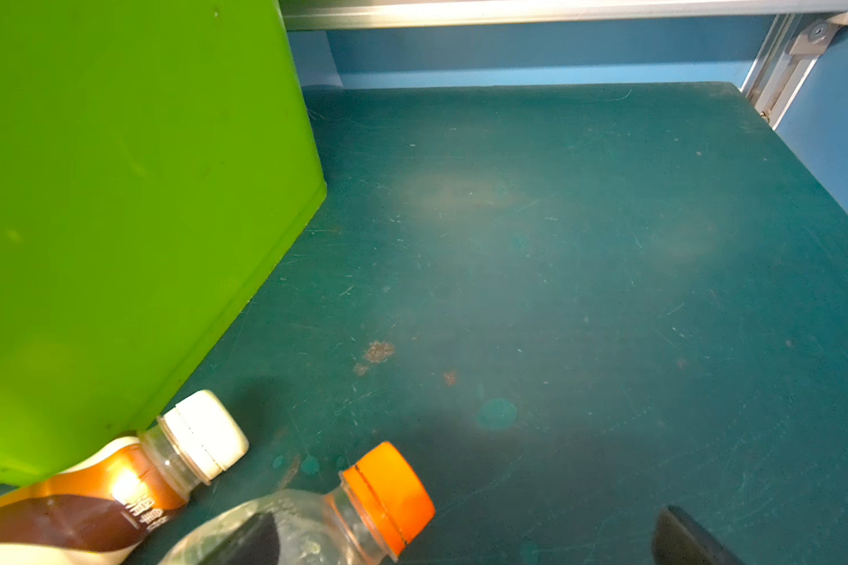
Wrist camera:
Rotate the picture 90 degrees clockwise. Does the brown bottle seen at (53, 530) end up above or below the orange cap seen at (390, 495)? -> above
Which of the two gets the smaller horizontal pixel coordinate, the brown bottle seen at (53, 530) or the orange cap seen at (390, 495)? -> the brown bottle
